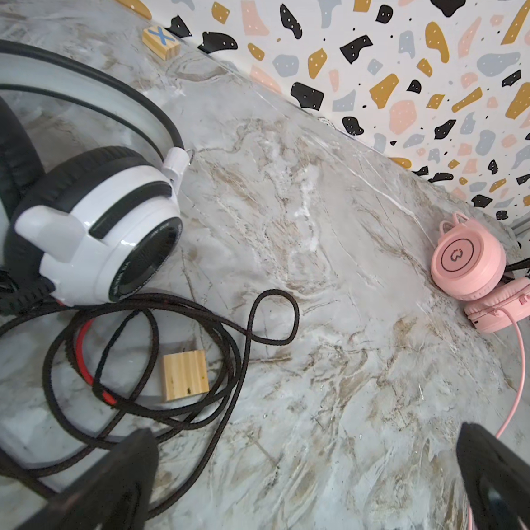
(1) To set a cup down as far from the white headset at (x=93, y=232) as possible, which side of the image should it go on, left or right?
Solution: right
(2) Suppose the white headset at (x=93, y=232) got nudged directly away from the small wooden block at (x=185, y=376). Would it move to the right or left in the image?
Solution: left
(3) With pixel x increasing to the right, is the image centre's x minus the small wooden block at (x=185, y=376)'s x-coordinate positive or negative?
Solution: positive
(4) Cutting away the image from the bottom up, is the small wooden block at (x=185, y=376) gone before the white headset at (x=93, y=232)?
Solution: yes
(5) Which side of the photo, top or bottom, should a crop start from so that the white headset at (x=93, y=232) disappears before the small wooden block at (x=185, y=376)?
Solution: top
